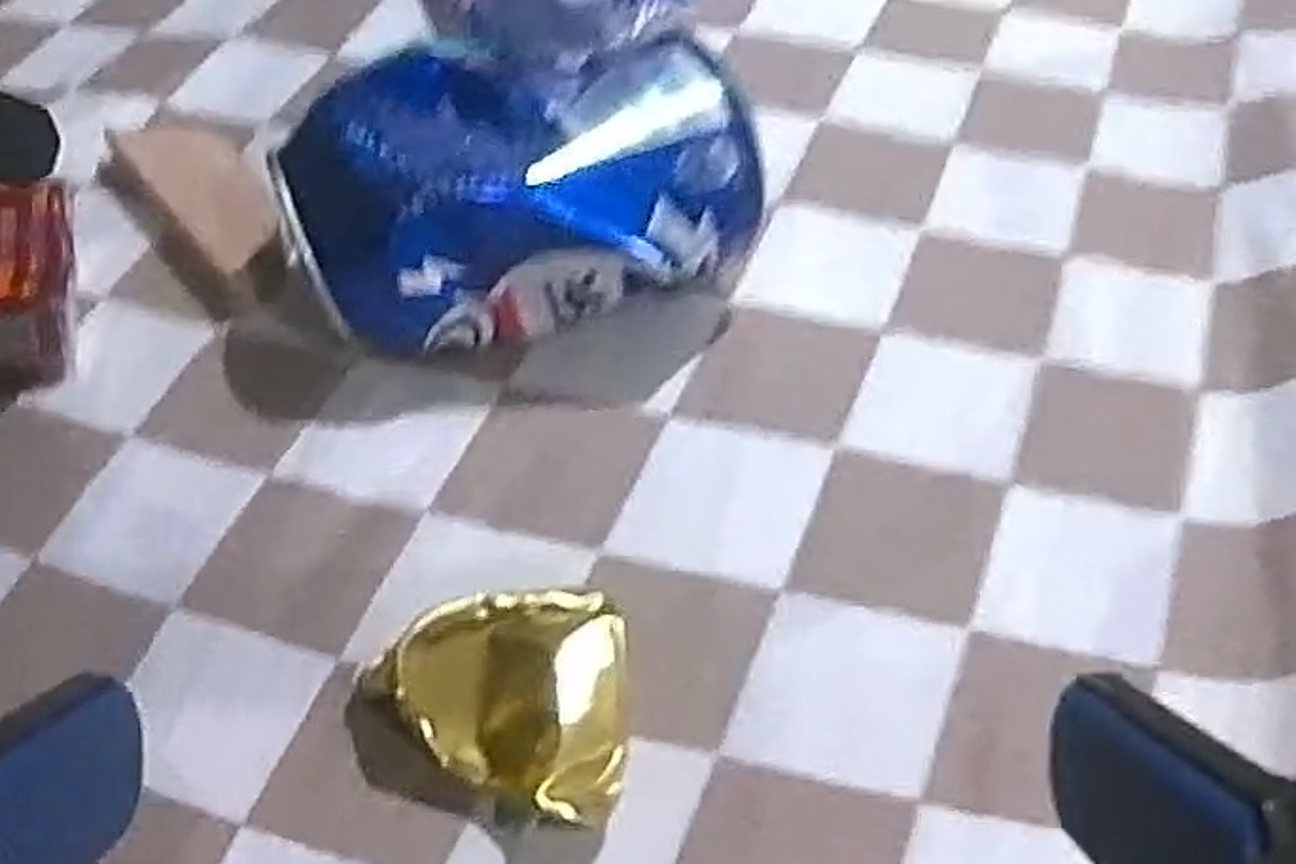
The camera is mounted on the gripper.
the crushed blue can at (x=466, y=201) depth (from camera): 30.2 cm
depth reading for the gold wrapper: 24.4 cm
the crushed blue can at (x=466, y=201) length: 10.7 cm
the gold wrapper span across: 4.1 cm
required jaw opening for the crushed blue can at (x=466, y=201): 6.3 cm
